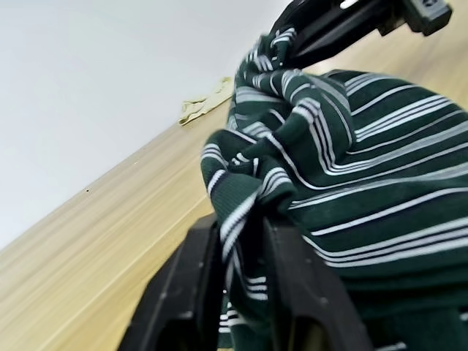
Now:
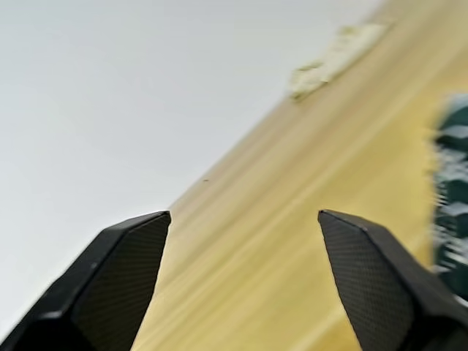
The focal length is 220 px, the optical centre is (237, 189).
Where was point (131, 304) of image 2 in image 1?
on the gripper
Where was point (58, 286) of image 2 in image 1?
on the gripper
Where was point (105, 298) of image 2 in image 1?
on the gripper
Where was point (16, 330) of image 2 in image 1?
on the gripper
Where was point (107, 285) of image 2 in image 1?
on the gripper
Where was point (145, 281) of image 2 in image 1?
on the gripper
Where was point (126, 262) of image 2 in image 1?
on the gripper
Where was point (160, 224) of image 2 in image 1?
on the gripper
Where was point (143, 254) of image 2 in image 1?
on the gripper
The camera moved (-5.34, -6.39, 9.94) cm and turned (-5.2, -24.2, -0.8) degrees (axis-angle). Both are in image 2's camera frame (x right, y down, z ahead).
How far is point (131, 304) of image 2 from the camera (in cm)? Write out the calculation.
In image 1: it moves with the camera, so can't triangulate
Depth by eye ~ 6.8 cm
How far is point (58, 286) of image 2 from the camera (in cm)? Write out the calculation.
In image 1: it moves with the camera, so can't triangulate
Depth by eye ~ 5.2 cm
